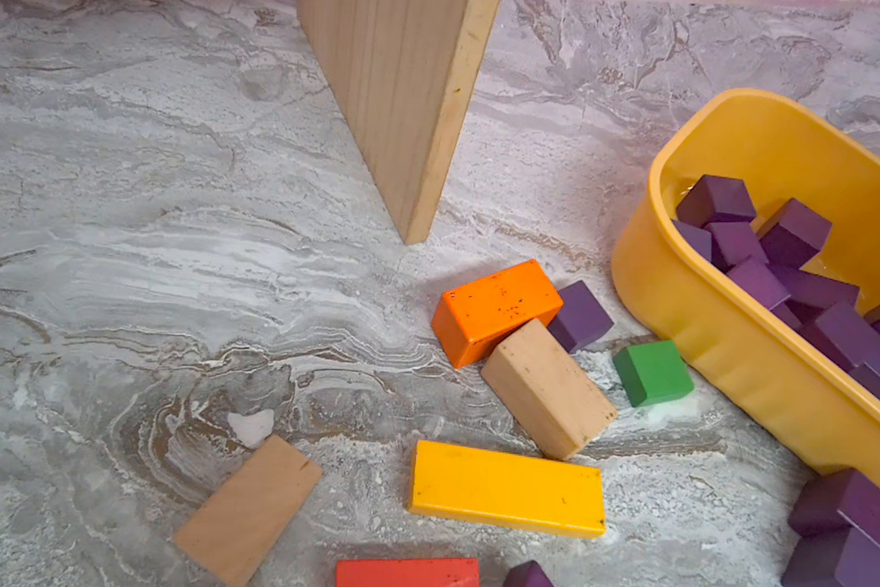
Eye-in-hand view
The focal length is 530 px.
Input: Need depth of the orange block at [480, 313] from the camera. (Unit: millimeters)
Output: 262 millimeters
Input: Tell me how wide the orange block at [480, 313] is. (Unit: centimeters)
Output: 3.0 centimeters
